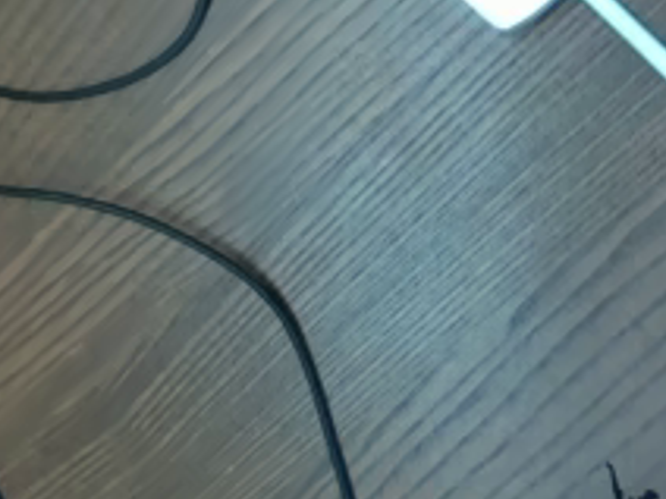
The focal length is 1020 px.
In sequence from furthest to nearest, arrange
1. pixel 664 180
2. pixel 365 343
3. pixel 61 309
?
pixel 61 309, pixel 365 343, pixel 664 180

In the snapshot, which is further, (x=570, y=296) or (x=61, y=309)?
(x=61, y=309)

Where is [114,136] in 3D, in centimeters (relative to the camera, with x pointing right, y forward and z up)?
(-10.1, 46.3, 5.2)

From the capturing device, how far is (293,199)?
0.448m

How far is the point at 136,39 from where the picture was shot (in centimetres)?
45.6

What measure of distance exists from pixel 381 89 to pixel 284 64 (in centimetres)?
4.3

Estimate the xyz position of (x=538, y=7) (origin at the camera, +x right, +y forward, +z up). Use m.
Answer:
(0.073, 0.392, 0.089)

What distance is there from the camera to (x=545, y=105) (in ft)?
1.382

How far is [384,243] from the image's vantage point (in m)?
0.441

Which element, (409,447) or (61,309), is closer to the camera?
(409,447)

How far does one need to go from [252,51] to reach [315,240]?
86 millimetres

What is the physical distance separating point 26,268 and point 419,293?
0.612 ft

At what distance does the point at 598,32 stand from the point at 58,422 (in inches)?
11.62

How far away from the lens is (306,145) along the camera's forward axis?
0.444m

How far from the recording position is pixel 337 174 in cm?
44.2

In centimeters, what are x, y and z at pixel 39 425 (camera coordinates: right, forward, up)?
(-14.4, 48.7, -8.7)

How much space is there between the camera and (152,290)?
0.466m

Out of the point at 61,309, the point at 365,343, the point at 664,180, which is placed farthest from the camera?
the point at 61,309

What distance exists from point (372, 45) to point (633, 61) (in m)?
0.099

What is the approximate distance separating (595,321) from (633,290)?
18 mm

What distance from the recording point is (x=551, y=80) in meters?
0.420

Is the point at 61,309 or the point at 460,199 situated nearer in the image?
the point at 460,199

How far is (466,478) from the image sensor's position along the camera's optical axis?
0.445 m
